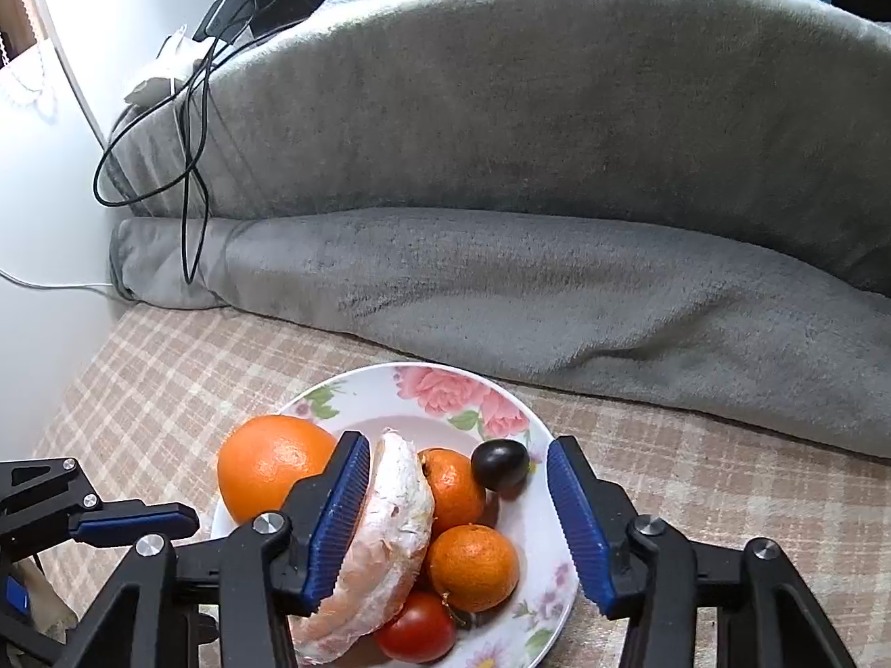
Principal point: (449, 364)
> Hey, could you tell me where the mandarins sits relative to the gripper camera? Give me x, y, z in mm, with the axes defined as x right, y down, z forward.
(6, 82, 134)
> Tell me the coordinates of the dark plum in the camera's frame of reference, where the axes are x right, y down, z forward, in mm.
(19, 51, 163)
